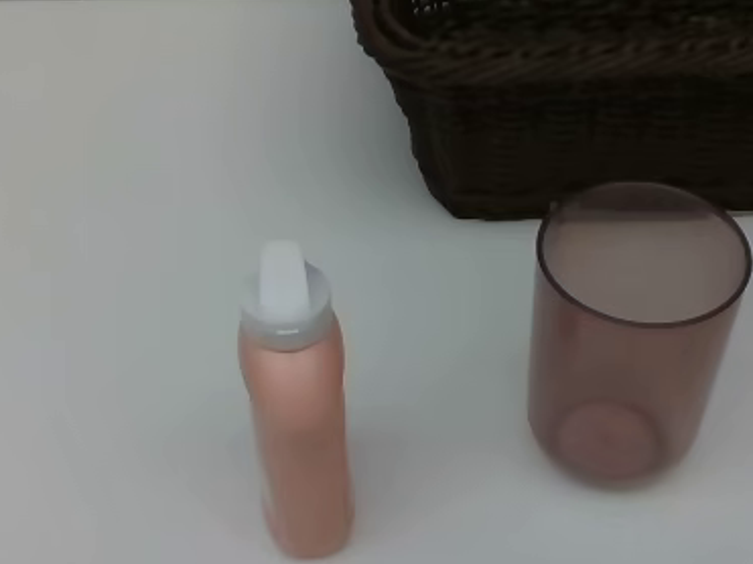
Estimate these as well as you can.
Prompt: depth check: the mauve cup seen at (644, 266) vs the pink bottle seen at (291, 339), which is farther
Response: The mauve cup is deeper.

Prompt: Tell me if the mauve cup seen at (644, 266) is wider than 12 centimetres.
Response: no

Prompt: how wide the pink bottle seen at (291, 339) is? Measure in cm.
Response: About 2.9 centimetres.

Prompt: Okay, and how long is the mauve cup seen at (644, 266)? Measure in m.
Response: Roughly 0.108 metres at its longest.

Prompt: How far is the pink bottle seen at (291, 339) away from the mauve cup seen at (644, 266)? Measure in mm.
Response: Roughly 139 millimetres.

